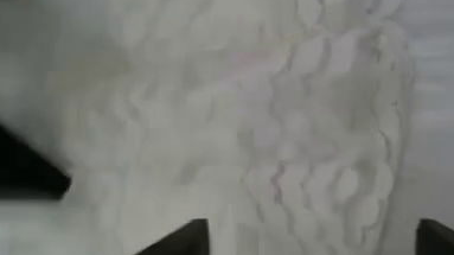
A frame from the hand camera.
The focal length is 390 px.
In the pointing direction, the distance still to close between the jaws and the scalloped edge strip located at [334, 159] is 51 millimeters.
To reach the scalloped edge strip located at [334, 159], the hand has to go right.
